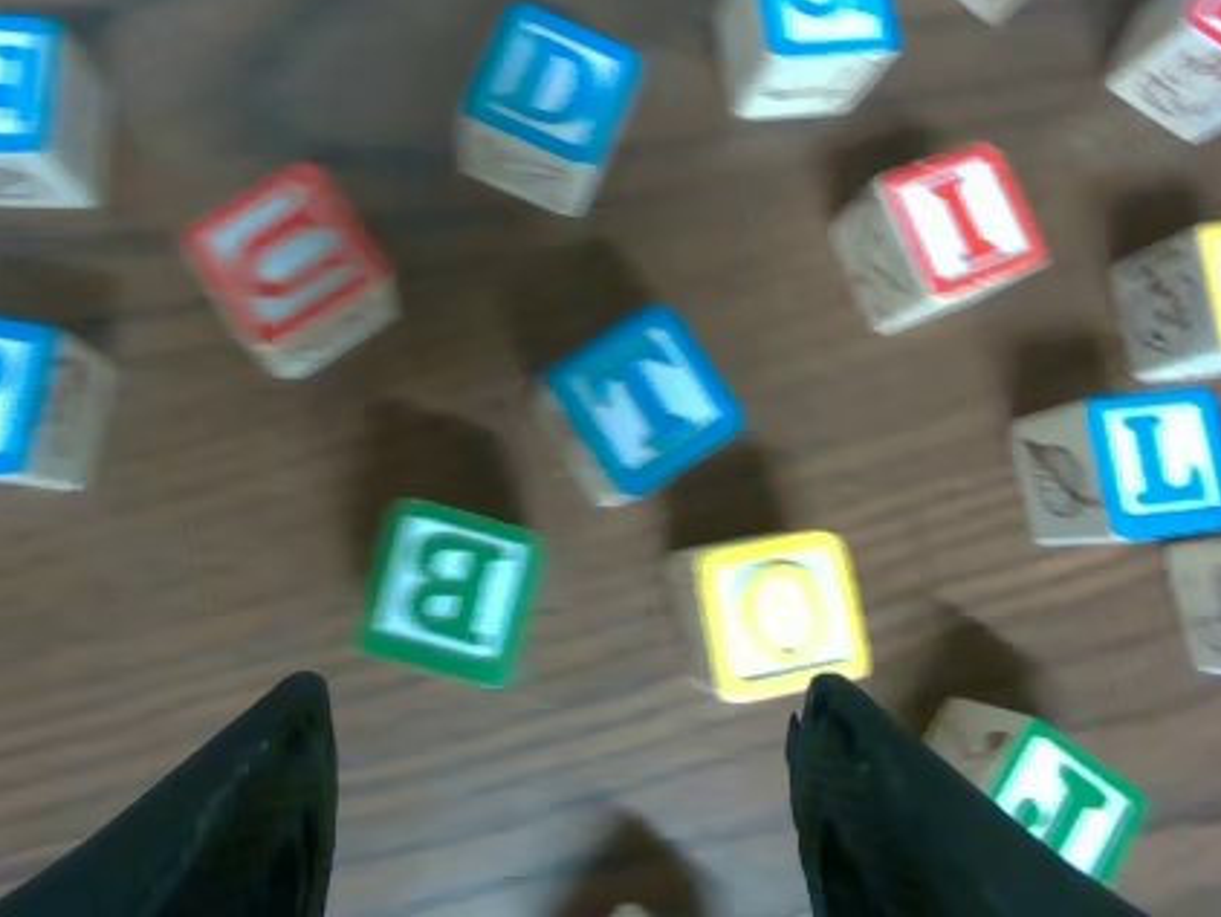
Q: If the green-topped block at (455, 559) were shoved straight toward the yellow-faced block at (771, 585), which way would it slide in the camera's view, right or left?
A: Right.
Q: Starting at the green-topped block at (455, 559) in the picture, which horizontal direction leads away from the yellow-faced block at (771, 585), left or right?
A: Left.
